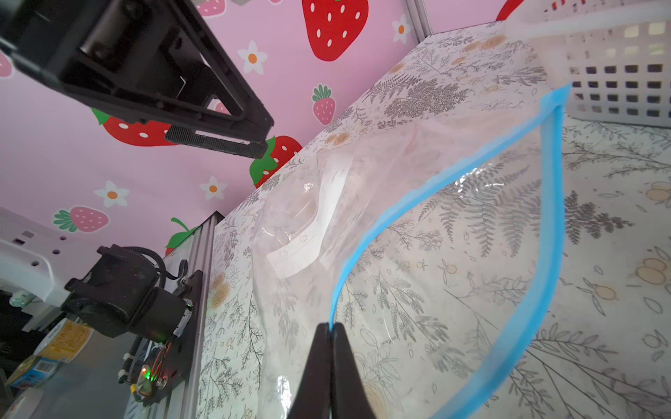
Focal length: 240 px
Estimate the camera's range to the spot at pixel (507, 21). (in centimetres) 19.8 centimetres
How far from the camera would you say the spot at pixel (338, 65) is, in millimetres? 612 millimetres
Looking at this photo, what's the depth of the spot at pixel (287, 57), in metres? 0.564 metres
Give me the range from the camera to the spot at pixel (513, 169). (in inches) 9.2 inches
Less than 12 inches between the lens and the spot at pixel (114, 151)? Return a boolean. false
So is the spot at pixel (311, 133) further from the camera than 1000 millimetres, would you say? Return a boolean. false
